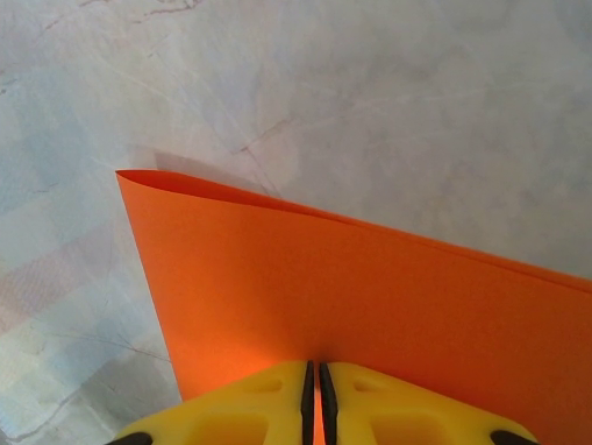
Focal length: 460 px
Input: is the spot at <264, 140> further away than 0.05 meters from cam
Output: yes
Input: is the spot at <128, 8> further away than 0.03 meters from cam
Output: yes
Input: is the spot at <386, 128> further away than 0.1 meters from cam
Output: no
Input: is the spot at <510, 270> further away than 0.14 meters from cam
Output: no
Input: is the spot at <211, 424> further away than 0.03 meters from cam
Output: yes
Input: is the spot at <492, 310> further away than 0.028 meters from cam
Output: yes
